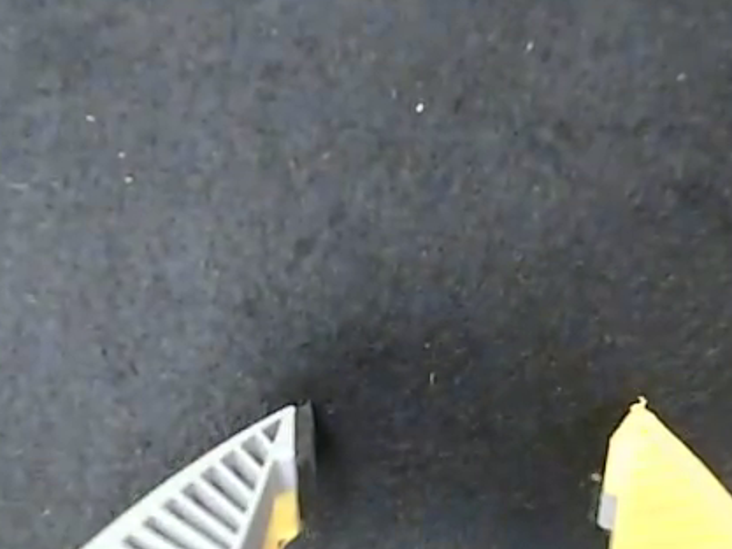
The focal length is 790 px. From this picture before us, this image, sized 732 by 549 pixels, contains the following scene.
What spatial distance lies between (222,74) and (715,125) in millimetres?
86

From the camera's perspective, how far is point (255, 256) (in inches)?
5.83

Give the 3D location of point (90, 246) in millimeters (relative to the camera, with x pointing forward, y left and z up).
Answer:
(151, 52, 5)

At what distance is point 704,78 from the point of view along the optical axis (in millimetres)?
136

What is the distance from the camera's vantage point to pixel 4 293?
0.154 meters

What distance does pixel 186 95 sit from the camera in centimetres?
14.6

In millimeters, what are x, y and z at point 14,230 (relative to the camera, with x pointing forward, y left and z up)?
(152, 67, 8)

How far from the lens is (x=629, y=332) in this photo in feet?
0.467

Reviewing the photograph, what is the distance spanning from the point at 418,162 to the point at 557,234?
0.028m

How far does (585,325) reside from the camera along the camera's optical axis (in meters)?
0.143

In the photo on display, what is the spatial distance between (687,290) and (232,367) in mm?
84

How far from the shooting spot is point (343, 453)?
5.97 inches

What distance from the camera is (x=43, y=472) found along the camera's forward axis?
0.158m

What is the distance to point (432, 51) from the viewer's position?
0.140 meters

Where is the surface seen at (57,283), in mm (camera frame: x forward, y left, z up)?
(153, 59, -2)

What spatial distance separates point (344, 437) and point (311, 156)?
53 millimetres

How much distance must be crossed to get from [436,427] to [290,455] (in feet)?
0.126

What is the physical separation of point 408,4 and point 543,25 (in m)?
0.023
